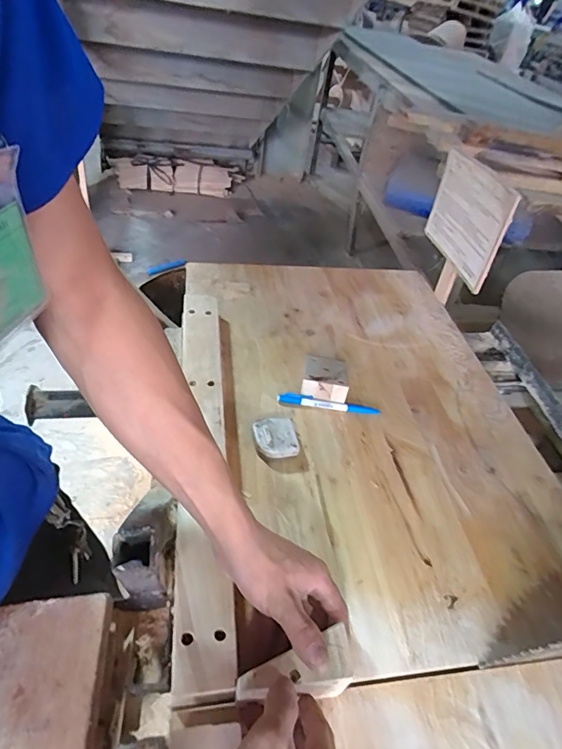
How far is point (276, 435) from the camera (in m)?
0.525
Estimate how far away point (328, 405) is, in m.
0.590
